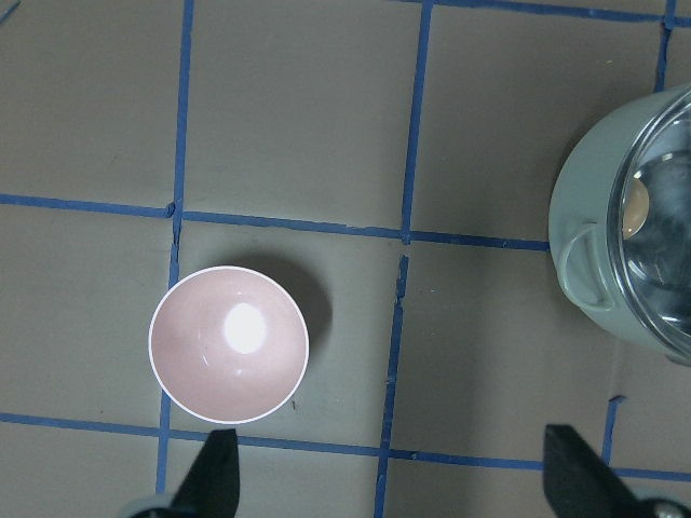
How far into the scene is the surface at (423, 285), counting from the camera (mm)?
Around 527 millimeters.
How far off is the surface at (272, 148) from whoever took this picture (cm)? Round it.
Depth: 52 centimeters.
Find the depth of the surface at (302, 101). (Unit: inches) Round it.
Looks like 20 inches.
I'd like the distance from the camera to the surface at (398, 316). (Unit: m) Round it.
About 0.53 meters from the camera.
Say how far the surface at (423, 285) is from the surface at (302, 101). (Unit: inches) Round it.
Roughly 9 inches in a straight line.
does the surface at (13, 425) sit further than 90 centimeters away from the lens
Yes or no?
no
